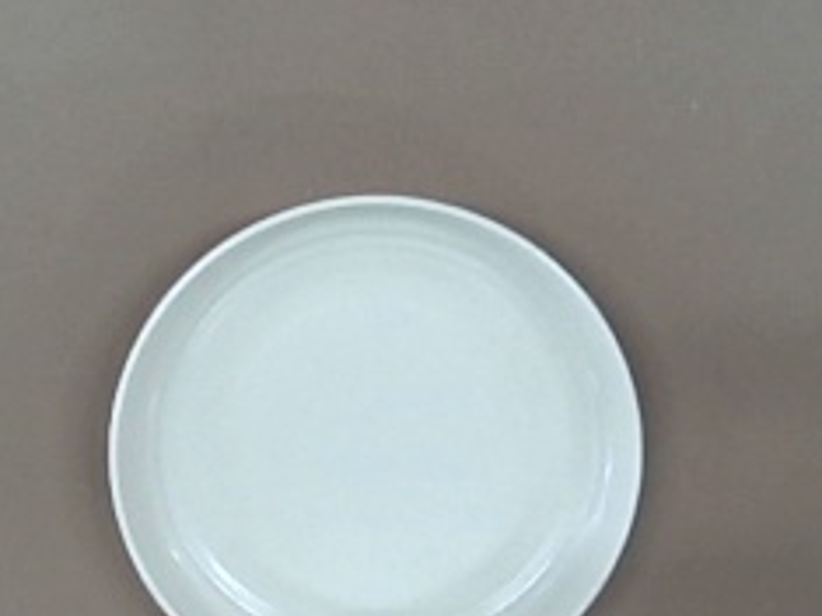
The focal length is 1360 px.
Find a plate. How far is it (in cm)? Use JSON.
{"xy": [372, 414], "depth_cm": 51.9}
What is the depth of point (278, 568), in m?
0.535
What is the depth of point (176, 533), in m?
0.522
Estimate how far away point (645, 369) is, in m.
0.521
